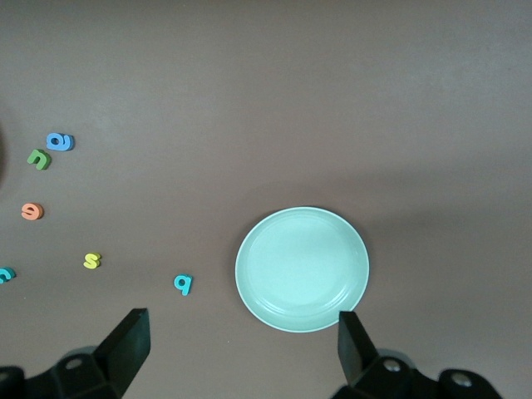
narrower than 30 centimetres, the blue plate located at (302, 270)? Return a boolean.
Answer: True
